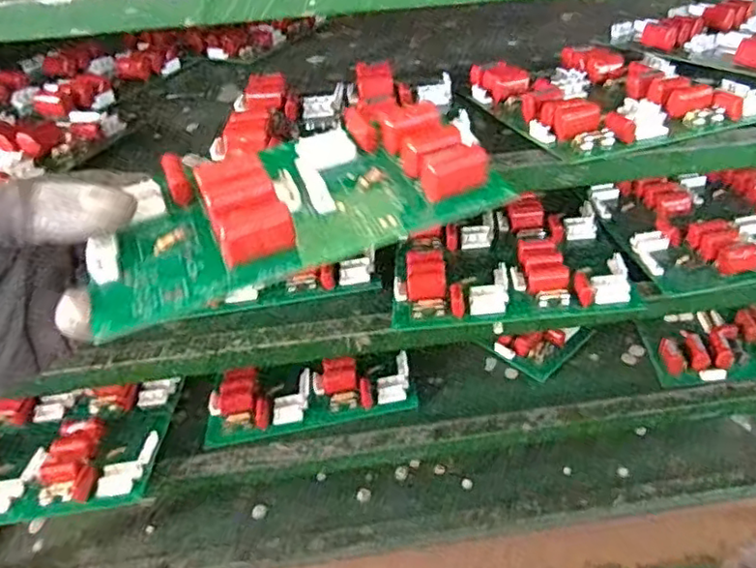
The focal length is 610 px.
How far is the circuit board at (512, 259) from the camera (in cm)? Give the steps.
Edge pixels: (392, 290), (628, 263)
Real size ≈ 18.8 cm
Size in pixels = √((628 − 392)² + (290 − 263)²) = 238 px
Depth = focal length × real size / size in pixels = 610 × 18.8 / 238 = 48.2 cm
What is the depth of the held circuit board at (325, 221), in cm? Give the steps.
Edge pixels: (87, 327), (504, 180)
Real size ≈ 19.4 cm
Size in pixels = √((504 − 87)² + (327 − 180)²) = 442 px
Depth = focal length × real size / size in pixels = 610 × 19.4 / 442 = 26.8 cm
